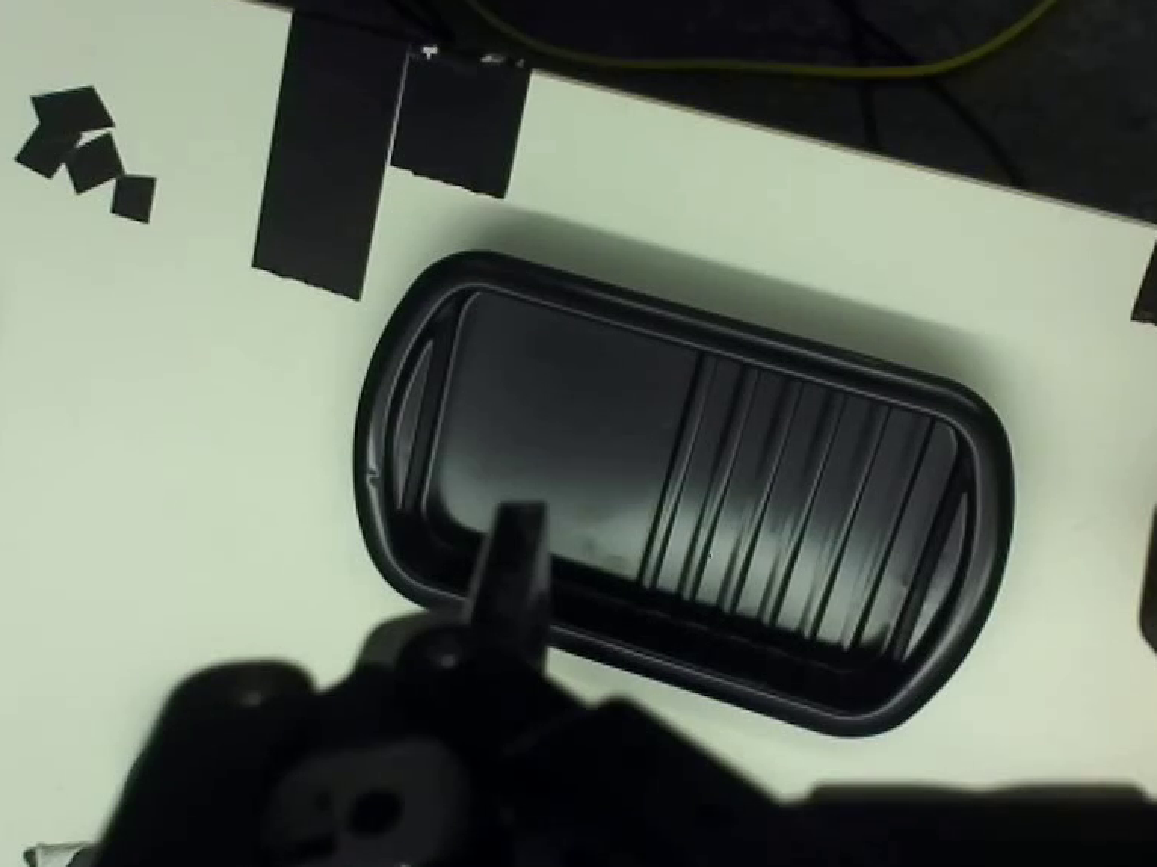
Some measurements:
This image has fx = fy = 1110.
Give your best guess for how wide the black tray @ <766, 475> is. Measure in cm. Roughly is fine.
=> Around 15 centimetres
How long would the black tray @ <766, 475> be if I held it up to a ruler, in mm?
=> Around 256 millimetres
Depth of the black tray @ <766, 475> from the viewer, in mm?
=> Around 447 millimetres
